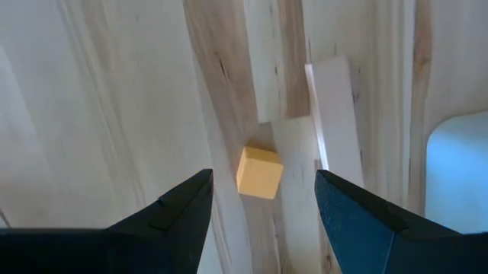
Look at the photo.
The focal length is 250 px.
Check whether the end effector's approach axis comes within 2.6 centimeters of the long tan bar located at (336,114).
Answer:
nope
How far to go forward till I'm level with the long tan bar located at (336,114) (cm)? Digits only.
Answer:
10.1
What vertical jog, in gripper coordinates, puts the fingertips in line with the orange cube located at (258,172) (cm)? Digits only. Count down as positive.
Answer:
3.4
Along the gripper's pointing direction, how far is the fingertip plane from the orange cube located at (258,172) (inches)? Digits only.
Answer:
2.9
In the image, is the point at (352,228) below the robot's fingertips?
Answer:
yep
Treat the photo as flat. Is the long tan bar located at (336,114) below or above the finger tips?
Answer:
above
